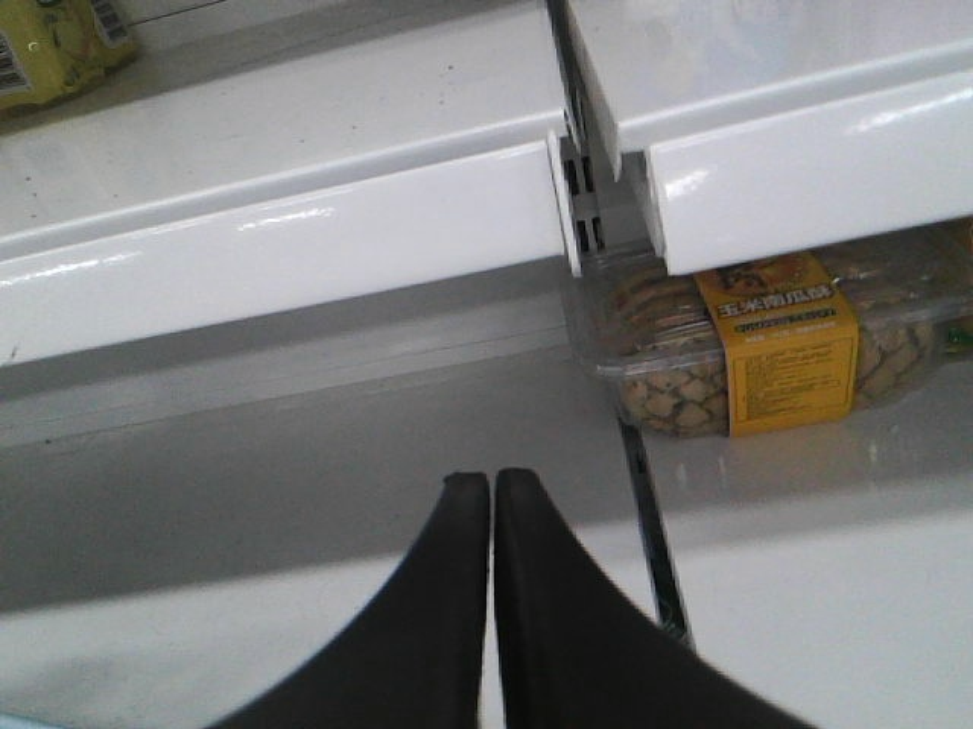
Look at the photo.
I need to know whether the orange label @ (759, 356) is less than 51 centimeters from the hand's fingertips. Answer: yes
